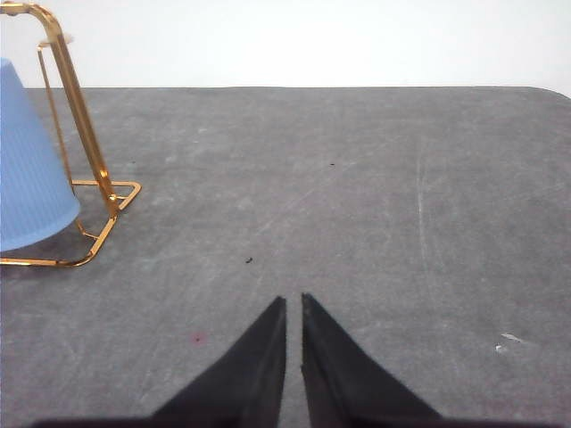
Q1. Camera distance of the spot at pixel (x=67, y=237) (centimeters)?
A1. It's roughly 34.2cm from the lens.

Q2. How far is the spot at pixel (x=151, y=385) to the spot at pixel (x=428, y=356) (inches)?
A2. It's about 6.3in.

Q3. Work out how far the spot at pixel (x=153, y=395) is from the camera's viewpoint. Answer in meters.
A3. Somewhere near 0.222m.

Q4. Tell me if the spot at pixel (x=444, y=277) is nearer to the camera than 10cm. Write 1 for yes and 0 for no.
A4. 0

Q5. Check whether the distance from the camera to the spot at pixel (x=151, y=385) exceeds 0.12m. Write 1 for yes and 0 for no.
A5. 1

